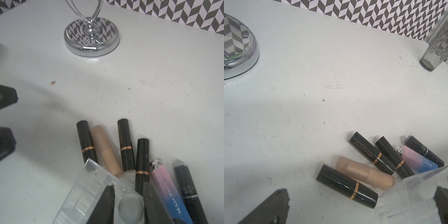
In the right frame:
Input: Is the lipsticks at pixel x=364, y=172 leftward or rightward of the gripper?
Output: right
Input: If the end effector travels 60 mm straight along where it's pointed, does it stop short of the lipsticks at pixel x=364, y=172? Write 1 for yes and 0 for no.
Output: 1
